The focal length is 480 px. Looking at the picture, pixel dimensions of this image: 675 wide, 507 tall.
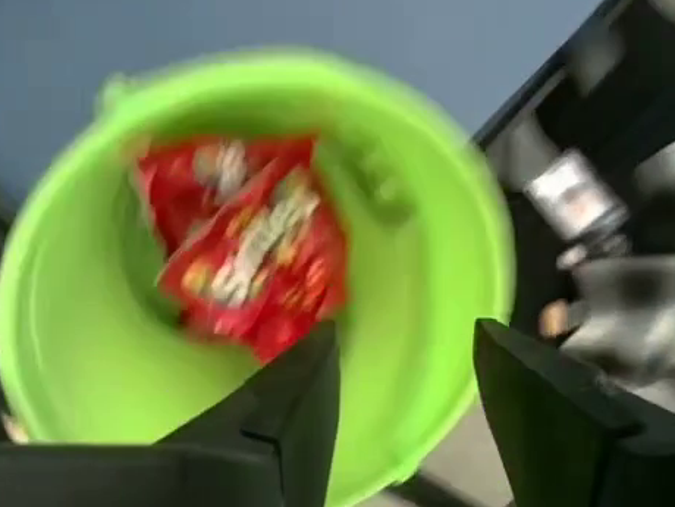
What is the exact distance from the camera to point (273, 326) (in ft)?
0.629

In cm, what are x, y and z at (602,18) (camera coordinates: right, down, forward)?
(15.0, -13.3, 26.1)

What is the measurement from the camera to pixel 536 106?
270 mm

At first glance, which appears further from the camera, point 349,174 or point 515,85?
point 515,85

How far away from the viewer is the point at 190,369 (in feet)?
0.627

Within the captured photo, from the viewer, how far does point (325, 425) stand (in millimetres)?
91

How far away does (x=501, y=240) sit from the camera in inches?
5.97

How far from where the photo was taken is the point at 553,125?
0.592m

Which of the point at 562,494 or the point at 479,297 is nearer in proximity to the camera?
the point at 562,494

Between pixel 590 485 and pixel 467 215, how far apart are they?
110 mm

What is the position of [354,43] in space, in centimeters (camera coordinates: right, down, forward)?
(0.8, -10.1, 22.9)

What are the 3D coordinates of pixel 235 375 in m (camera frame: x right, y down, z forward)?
(-0.043, 0.051, 0.201)

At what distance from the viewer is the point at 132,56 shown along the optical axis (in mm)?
203

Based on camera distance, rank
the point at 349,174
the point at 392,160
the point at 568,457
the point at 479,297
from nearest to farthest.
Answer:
1. the point at 568,457
2. the point at 479,297
3. the point at 392,160
4. the point at 349,174

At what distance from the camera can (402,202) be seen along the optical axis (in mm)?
197

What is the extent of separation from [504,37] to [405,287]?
15.2cm

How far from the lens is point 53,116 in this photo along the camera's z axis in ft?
0.662

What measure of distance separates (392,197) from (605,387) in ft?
0.458

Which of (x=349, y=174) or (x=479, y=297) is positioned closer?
(x=479, y=297)

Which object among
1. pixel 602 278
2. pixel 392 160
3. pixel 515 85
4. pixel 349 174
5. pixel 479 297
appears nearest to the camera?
pixel 479 297

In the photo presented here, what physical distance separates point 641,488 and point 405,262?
0.154m

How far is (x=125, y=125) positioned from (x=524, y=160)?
0.562m

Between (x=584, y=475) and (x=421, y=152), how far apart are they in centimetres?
11.1
